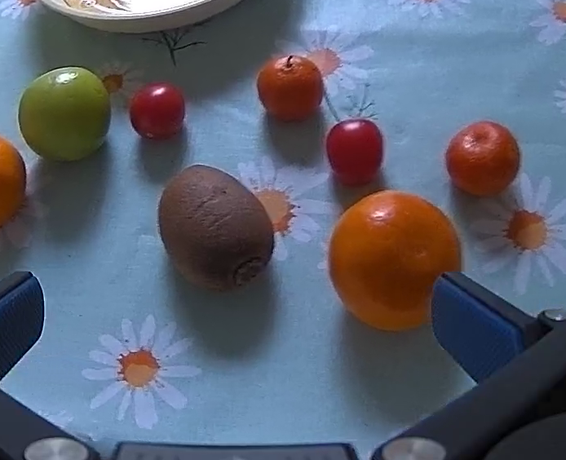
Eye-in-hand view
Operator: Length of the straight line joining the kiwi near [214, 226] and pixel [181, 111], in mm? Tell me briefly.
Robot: Around 86 mm.
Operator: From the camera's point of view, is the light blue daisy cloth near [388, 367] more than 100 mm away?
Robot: yes
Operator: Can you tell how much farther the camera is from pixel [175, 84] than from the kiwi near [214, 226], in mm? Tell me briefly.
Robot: 83 mm, approximately.
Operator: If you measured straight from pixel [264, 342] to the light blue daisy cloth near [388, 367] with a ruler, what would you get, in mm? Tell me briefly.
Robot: Around 59 mm.
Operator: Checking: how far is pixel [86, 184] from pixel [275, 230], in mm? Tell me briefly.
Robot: approx 110 mm
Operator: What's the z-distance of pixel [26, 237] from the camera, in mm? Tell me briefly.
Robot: Somewhere near 317 mm.
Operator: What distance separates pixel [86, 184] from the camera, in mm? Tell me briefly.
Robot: I'd say 330 mm.
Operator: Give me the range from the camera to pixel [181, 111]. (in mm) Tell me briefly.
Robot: The camera is 327 mm from pixel [181, 111].
